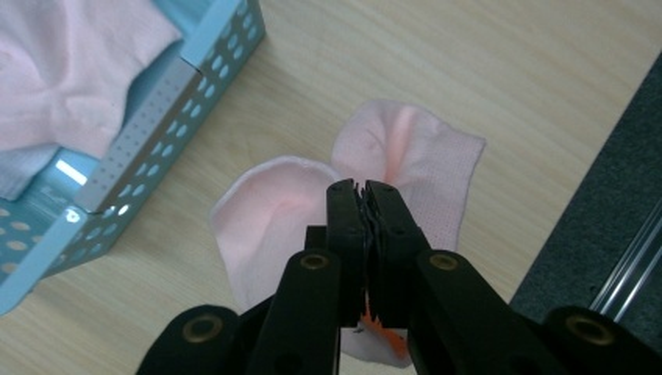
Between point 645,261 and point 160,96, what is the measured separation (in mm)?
1232

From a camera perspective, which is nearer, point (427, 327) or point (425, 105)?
point (427, 327)

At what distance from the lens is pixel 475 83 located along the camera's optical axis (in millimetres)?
235

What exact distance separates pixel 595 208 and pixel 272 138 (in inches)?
40.66

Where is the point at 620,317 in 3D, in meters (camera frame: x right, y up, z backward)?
(0.785, -0.354, -0.913)

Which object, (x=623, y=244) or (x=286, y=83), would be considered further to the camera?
(x=623, y=244)

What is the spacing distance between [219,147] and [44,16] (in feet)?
0.386

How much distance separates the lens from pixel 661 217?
921mm

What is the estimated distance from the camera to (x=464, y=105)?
0.235 m

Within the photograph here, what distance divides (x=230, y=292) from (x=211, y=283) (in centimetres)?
1.4

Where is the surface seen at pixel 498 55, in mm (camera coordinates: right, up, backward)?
(118, 92, -236)

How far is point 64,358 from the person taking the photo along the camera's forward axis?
0.227 metres

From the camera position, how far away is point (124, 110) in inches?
8.44

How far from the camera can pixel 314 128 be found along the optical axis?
0.761ft

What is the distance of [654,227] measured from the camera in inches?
36.27

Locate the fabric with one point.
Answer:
[367,167]

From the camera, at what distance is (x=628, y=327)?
92.2cm

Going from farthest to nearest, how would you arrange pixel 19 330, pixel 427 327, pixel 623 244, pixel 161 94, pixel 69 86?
1. pixel 623 244
2. pixel 19 330
3. pixel 69 86
4. pixel 161 94
5. pixel 427 327
